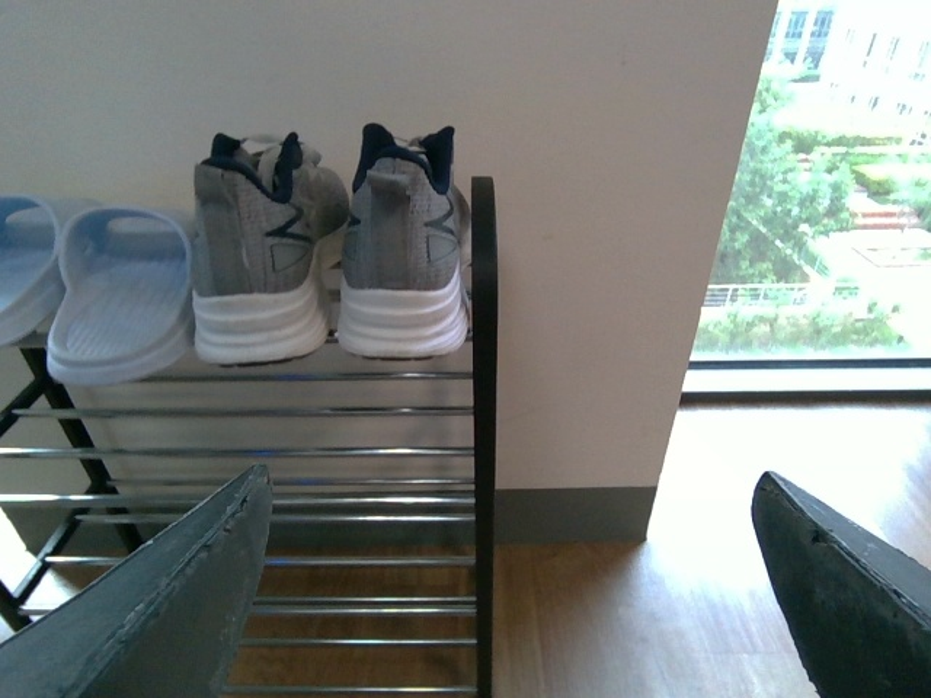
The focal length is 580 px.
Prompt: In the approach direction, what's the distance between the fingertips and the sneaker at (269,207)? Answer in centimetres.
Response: 22.9 cm

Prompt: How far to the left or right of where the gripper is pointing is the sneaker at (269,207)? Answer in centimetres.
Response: left by 11.3 cm

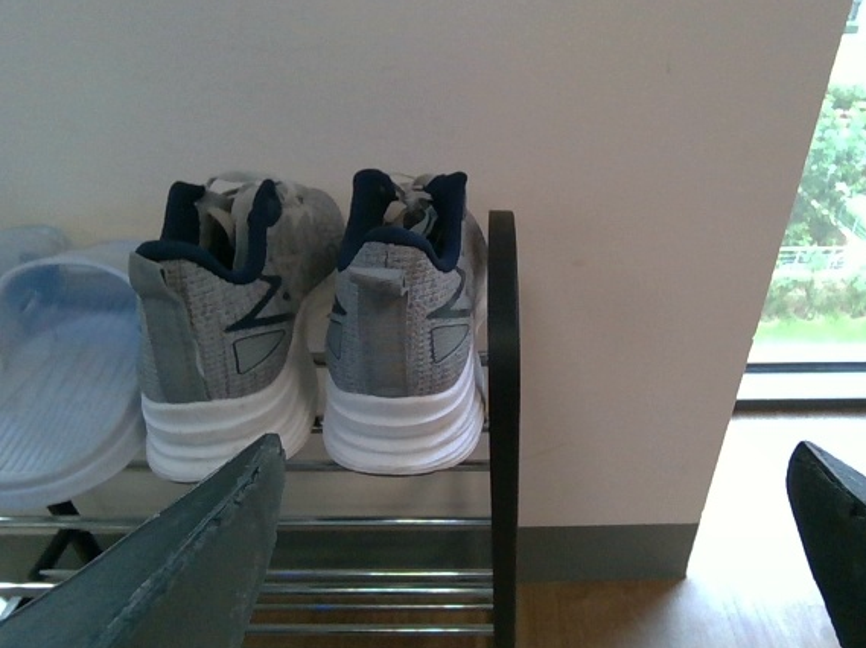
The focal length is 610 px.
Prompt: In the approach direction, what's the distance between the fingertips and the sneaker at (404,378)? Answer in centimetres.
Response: 15.9 cm

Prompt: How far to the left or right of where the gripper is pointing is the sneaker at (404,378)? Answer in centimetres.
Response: left by 4.8 cm

